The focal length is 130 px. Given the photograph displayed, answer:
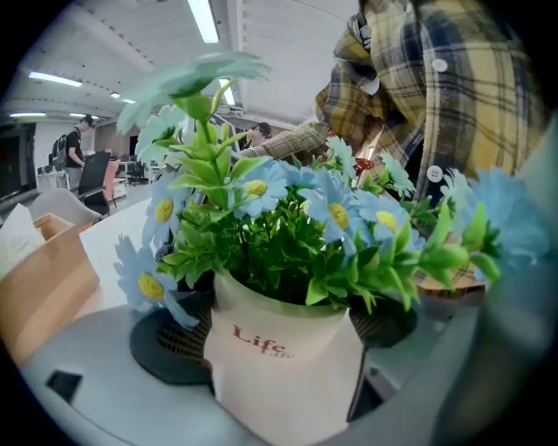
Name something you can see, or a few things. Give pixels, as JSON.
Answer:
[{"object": "white flower pot", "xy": [286, 325]}]

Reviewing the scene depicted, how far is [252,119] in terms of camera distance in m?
3.684

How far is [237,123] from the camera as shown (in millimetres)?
3651
